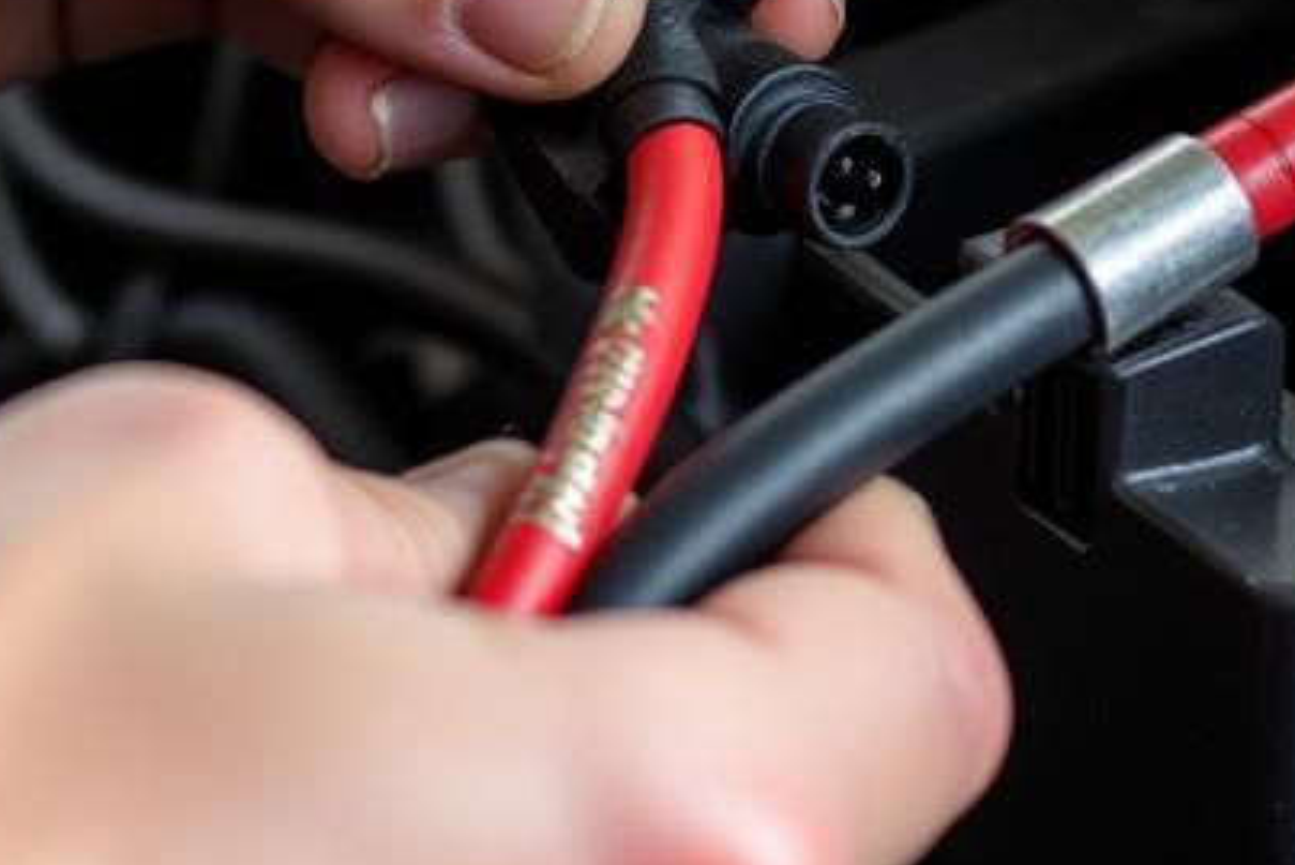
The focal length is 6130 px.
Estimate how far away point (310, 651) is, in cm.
78.5
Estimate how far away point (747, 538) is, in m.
0.838
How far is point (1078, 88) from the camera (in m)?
1.039
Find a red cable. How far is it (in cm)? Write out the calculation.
Location: (615, 374)
Edge pixels: (525, 612), (711, 127)
Span in pixels = sqrt((711 - 525)^2 + (612 - 127)^2) = 519 px
Real span ≈ 7.3 cm
Depth = focal length * real span / span in pixels = 6130 * 7.3 / 519 = 86.2 cm
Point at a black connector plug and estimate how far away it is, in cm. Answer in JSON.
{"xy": [708, 85], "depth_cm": 94.6}
